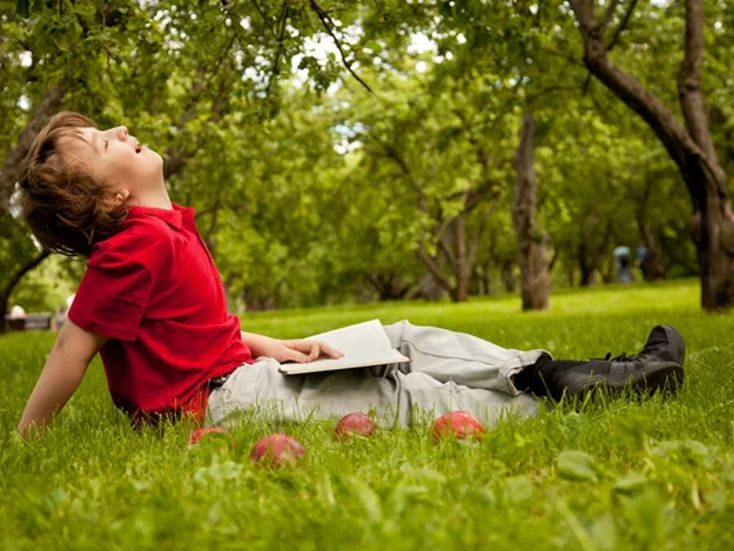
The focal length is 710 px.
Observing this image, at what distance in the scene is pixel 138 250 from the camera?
9.96 feet

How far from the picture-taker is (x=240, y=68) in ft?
20.2

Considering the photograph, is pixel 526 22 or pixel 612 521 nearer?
pixel 612 521

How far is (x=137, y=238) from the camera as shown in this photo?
3.05m

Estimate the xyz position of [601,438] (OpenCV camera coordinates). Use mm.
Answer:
(835, 583, 2572)

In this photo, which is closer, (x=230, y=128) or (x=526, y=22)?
(x=526, y=22)

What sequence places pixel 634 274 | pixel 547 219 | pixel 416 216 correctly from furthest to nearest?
pixel 634 274
pixel 547 219
pixel 416 216

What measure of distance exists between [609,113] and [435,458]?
11891 millimetres

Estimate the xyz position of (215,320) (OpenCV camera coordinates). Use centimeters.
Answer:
(-74, 22, 346)

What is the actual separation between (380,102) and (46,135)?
55.3 feet

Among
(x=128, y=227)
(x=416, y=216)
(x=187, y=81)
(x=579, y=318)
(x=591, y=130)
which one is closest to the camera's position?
(x=128, y=227)

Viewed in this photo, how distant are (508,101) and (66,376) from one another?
28.9 ft

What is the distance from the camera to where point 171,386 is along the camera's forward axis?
329 cm

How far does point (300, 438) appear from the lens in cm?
288

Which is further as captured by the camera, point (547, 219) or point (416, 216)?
point (547, 219)

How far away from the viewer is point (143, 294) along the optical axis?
301 cm

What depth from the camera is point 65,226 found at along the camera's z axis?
320 cm

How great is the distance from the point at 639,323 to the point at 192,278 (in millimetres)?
6357

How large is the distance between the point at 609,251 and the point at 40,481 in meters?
49.8

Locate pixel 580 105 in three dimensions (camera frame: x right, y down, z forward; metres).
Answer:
(3.59, -2.86, 12.12)

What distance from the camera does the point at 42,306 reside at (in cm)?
4449

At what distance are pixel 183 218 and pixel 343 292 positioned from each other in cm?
4727

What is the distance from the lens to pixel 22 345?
11.4 metres
